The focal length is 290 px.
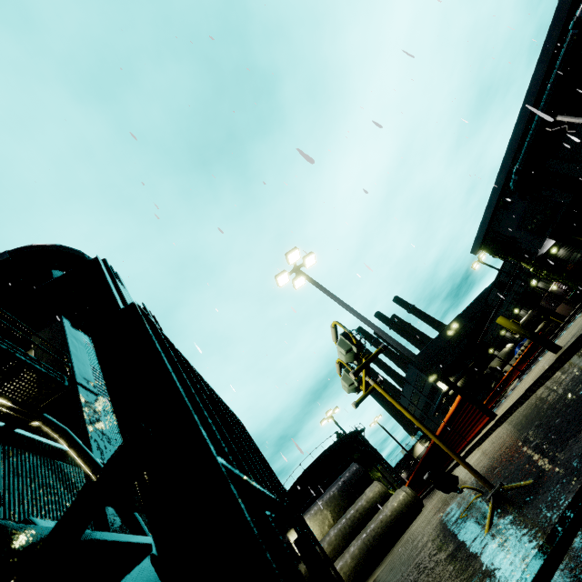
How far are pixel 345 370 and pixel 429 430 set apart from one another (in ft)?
3.38

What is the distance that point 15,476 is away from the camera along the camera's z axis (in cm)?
468

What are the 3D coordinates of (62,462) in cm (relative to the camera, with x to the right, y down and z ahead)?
(-458, 343, 582)

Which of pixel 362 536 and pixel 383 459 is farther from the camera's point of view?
pixel 383 459

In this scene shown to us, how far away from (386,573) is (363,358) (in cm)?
617

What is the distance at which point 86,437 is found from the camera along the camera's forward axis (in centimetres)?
676

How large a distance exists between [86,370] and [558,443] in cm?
1075

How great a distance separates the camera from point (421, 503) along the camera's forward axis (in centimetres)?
1149

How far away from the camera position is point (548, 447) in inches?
89.6

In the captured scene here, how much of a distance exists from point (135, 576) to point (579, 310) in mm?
33365

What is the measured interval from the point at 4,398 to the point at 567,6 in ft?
103

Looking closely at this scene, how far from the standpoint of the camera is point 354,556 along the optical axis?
9.92 m

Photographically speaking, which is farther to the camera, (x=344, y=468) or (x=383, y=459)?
(x=383, y=459)

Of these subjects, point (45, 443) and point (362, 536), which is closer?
point (45, 443)

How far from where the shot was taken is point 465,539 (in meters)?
2.46

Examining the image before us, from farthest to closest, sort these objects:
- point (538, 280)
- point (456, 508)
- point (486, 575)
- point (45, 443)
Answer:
point (538, 280) > point (45, 443) > point (456, 508) > point (486, 575)

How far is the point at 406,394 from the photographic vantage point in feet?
229

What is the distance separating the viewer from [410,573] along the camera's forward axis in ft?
11.6

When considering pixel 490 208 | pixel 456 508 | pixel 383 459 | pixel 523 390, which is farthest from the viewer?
pixel 383 459

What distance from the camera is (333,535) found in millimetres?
10875

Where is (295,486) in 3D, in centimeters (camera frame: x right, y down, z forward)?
(60, 2879, 4275)

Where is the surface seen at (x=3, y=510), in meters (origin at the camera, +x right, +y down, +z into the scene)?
(-4.13, 3.15, 4.17)

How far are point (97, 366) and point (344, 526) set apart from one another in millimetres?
10869
